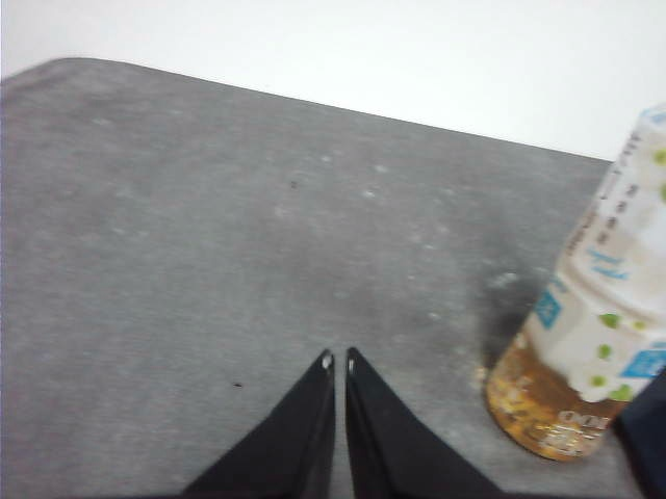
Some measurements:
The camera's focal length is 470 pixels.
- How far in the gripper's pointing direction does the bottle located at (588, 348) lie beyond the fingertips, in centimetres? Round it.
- 8 cm
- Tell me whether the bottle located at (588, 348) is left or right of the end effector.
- right
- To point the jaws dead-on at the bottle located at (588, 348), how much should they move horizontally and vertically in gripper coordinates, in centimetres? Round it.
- right: 11 cm, then down: 5 cm
